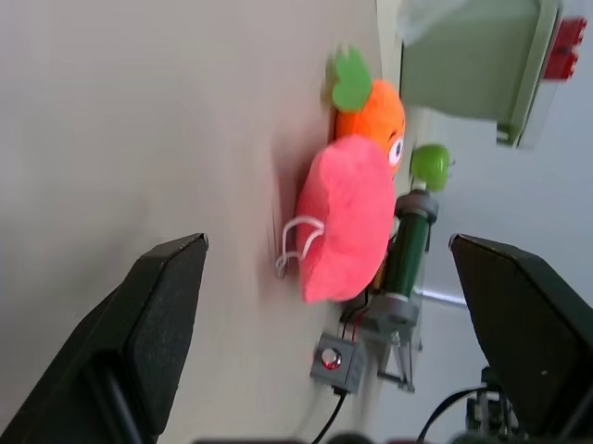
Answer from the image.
From the viewpoint of this photo, pixel x=22, y=351 is nine centimetres away.
The real-world distance between pixel x=22, y=351 and pixel x=82, y=113 is approximately six centimetres.
Of pixel x=103, y=203 and pixel x=307, y=254, nearest the camera position is pixel x=103, y=203.
